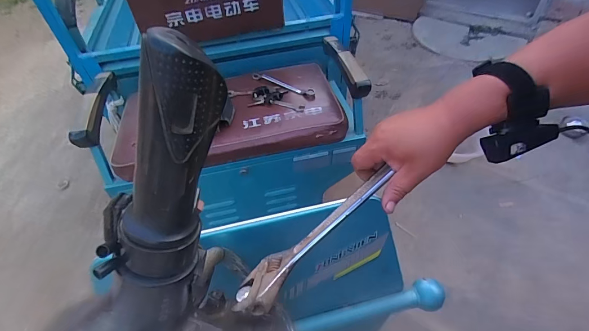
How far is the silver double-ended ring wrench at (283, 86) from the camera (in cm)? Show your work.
Opposite edges: (252, 75), (315, 95)
True size across the view ~ 19.3 cm
Apparent size = sqrt((315 - 252)**2 + (95 - 75)**2) = 66 px
Focal length ~ 320 px
Distance = focal length * true size / apparent size = 320 * 19.3 / 66 = 93.6 cm
